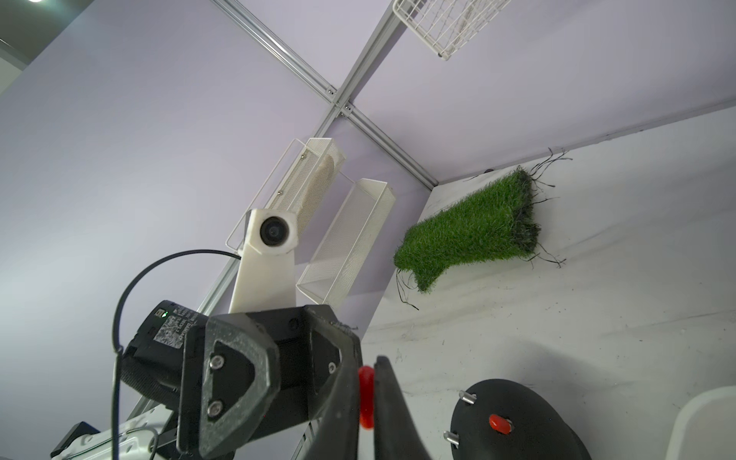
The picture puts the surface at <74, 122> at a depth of 562 mm.
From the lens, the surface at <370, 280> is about 807 mm away.
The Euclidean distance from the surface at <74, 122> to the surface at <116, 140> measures 79 mm.
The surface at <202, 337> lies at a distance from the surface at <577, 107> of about 601 mm.
